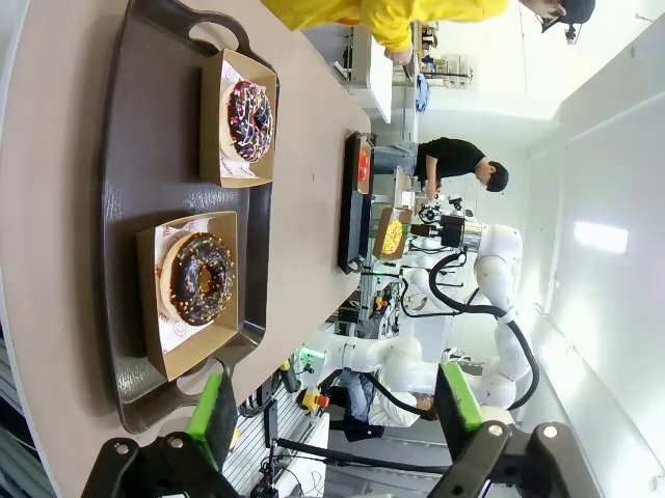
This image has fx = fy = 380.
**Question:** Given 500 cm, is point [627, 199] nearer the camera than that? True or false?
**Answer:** True.

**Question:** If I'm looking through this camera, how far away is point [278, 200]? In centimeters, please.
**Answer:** 59.3 cm.

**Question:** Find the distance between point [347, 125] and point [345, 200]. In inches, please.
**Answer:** 7.9 in.

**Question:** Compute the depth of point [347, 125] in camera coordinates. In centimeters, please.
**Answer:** 94.7 cm.

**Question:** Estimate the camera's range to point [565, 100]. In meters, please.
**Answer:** 3.491 m.

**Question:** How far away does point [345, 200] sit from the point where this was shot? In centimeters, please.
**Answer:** 97.0 cm.

